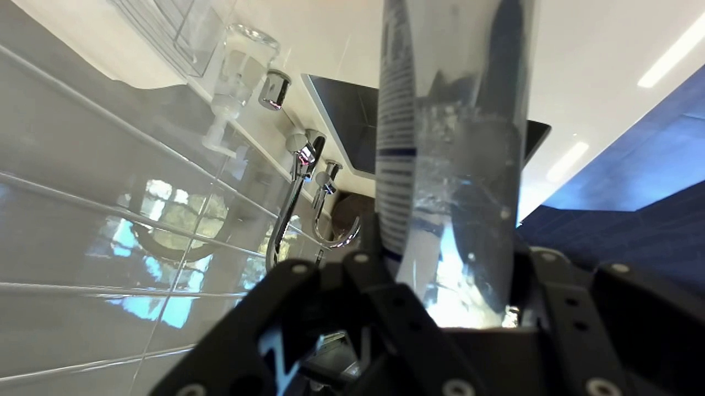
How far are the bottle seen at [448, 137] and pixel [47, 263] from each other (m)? 0.494 metres
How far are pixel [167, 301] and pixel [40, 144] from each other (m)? 0.341 metres
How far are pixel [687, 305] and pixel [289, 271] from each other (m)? 0.103 metres
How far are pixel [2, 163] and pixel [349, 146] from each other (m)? 0.675 metres
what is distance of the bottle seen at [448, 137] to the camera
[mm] 124 millimetres
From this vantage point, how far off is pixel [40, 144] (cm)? 40.4 centimetres
